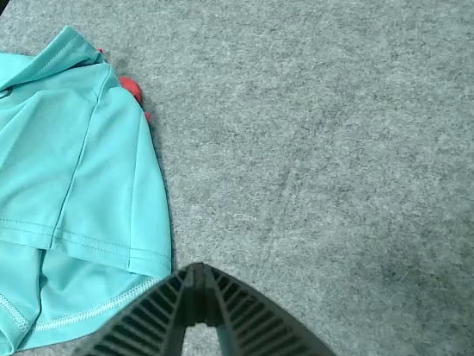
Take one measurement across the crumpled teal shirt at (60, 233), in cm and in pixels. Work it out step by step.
Actual size ≈ 22.5 cm
Endpoints: (46, 46), (68, 339)
Apparent size = √((68 − 46)² + (339 − 46)²) = 294 px
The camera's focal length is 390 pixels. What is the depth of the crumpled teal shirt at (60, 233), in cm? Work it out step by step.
Depth = focal length × actual size / apparent size = 390 × 22.5 / 294 = 29.8 cm
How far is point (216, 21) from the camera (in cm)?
35.6
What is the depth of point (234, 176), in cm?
30.2
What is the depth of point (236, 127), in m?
0.32
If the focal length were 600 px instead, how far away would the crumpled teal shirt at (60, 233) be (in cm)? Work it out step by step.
Depth = focal length × actual size / apparent size = 600 × 22.5 / 294 = 45.9 cm
